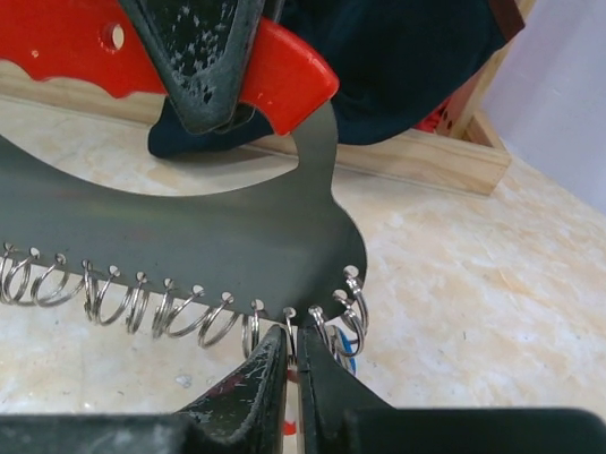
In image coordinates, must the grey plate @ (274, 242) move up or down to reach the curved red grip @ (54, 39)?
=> up
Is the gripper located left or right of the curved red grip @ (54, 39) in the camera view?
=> right
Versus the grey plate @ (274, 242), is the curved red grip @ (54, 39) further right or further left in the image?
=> left
